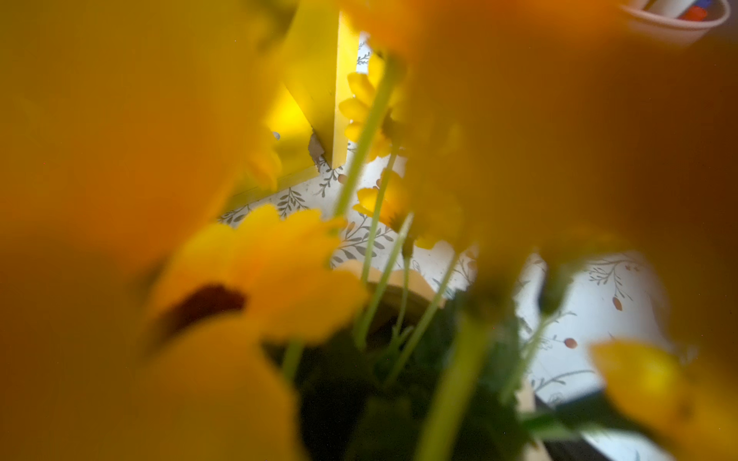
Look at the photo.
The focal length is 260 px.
Which is nearer to the camera, would you say: the spot at (543, 390) or the spot at (646, 318)? -> the spot at (543, 390)
Tell me if the spot at (589, 274) is nearer to the camera than 9 centimetres. True or false? -> false
Please tell me the depth of the spot at (545, 367) as seen from the camera. -> around 15.0 centimetres
